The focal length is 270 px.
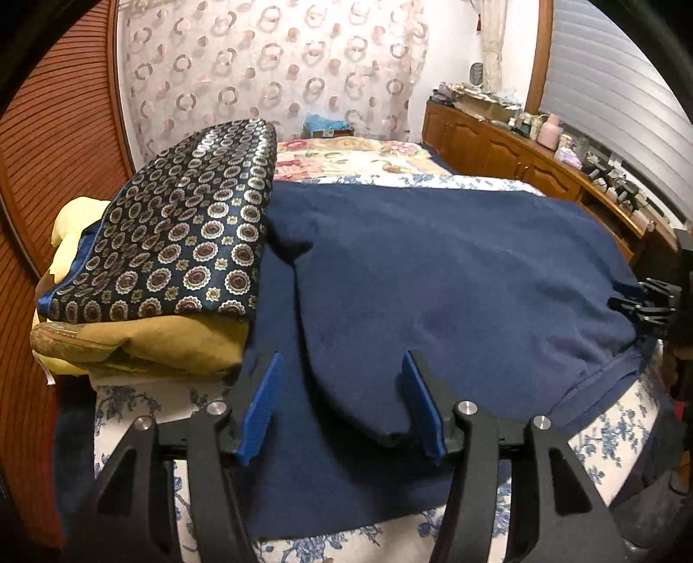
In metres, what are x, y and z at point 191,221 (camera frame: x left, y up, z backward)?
(0.099, 0.043, -0.150)

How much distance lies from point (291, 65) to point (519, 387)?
2.075 metres

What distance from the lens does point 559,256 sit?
0.249 m

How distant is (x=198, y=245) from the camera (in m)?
0.139

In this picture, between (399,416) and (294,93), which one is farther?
(294,93)

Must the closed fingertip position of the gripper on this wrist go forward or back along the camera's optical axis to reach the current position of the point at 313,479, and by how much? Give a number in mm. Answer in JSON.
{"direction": "back", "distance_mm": 30}

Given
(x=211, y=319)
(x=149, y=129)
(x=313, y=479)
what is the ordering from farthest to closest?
(x=149, y=129), (x=211, y=319), (x=313, y=479)

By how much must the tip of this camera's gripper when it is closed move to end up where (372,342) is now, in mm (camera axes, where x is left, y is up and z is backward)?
(-15, 6, -11)

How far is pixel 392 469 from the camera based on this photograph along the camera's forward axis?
4.22 inches

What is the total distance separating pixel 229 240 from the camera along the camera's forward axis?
148 mm

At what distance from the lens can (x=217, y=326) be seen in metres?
0.127

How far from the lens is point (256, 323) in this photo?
0.530 ft

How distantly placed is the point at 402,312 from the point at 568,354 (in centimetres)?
14.9

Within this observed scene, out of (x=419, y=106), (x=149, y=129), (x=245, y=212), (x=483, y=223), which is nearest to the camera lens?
(x=245, y=212)

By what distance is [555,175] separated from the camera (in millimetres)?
944

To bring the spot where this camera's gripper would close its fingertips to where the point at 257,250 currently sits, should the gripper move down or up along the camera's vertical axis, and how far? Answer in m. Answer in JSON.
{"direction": "up", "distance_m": 0.059}

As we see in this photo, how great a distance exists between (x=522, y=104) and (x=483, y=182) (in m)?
1.774

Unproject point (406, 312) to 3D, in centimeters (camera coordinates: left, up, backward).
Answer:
(-3.7, -1.5, -15.8)

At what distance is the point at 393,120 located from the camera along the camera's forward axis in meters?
1.795

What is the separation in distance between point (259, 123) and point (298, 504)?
0.376 m

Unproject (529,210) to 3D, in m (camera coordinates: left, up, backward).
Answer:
(-0.266, 0.112, -0.304)

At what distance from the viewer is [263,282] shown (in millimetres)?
186

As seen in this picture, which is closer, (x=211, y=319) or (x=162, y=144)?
(x=211, y=319)

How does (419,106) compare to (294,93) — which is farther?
(419,106)

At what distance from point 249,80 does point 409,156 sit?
4.094 ft

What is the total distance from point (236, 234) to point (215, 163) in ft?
0.367

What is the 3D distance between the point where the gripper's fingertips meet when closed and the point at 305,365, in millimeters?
26
